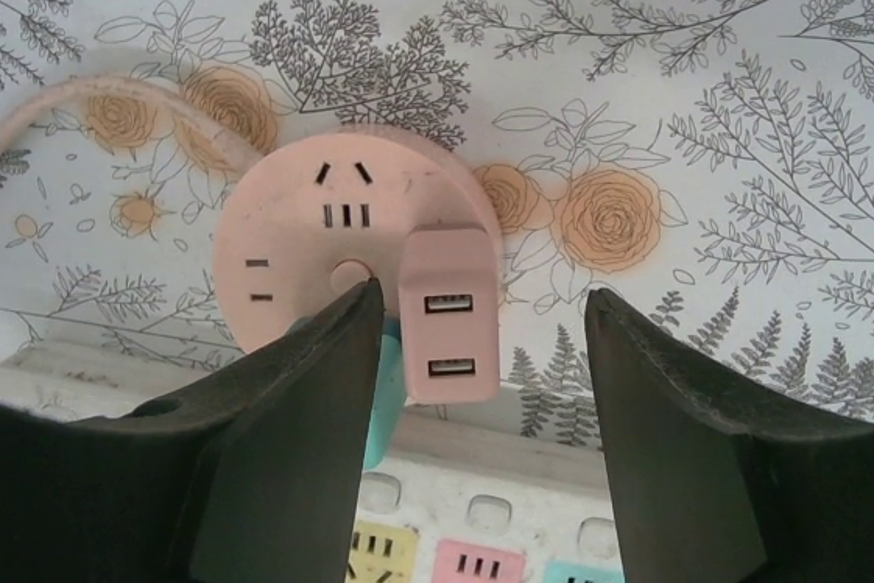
### Does the teal plastic plug at (388,393) appear to the right of the jaws?
no

### Is the straight-line distance from the robot's fingertips to the white power strip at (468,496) more than 70 millimeters?
yes

### Picture-wise, does getting the white power strip to the pink rectangular plug at (447,284) require moving it down or up?
up

